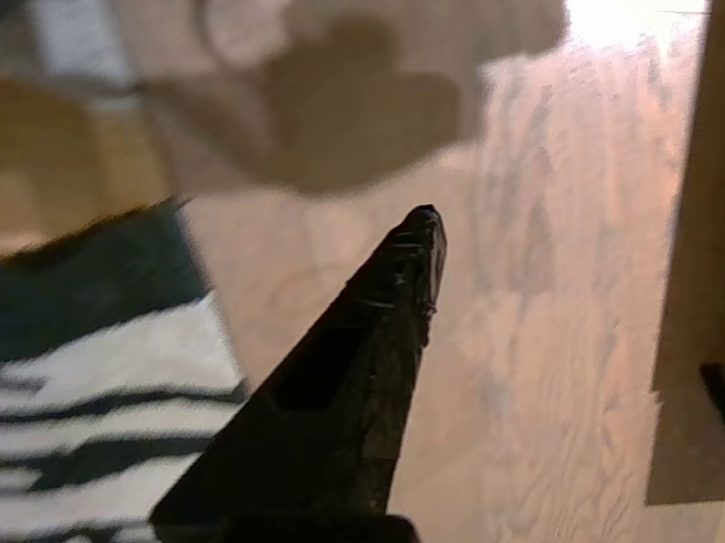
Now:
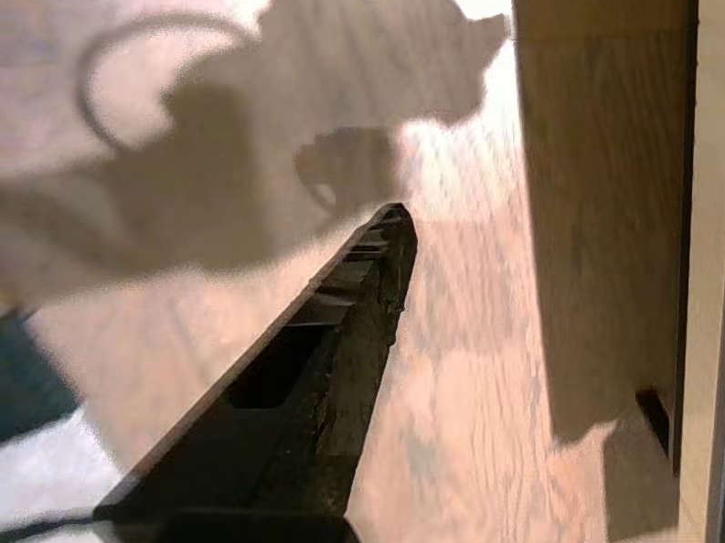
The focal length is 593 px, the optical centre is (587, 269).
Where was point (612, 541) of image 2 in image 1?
[649, 502]
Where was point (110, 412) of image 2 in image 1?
[232, 304]
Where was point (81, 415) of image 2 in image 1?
[209, 302]
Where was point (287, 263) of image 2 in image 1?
[410, 187]
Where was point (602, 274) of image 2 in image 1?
[693, 246]
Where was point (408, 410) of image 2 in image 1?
[489, 345]
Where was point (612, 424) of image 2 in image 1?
[672, 392]
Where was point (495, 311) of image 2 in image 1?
[587, 266]
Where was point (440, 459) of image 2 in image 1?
[508, 396]
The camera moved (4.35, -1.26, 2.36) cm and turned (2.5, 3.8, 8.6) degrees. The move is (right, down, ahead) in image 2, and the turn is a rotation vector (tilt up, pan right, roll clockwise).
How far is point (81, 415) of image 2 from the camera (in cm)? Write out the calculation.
Match in image 1: (209, 302)
Lens distortion: small
Without the rotation = (209, 302) rotated by (-2.5, -3.8, -8.6) degrees = (161, 392)
Parallax in x = 161 − 81 = 80 px
Pixels from centre = 161 − 587 = -426 px
Depth = (focal length × move right − pixels from centre × move ahead) / parallax = (593 × 4.35 − (-426) × 2.36) / 80 = (2579.55 − (-1005.36)) / 80 = 3584.91 / 80 = 44.8 cm
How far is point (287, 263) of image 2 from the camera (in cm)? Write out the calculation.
Match in image 1: (410, 187)
Lens distortion: small
Without the rotation = (410, 187) rotated by (-2.5, -3.8, -8.6) degrees = (359, 242)
Parallax in x = 359 − 287 = 72 px
Pixels from centre = 359 − 587 = -228 px
Depth = (focal length × move right − pixels from centre × move ahead) / parallax = (593 × 4.35 − (-228) × 2.36) / 72 = (2579.55 − (-538.08)) / 72 = 3117.63 / 72 = 43.3 cm
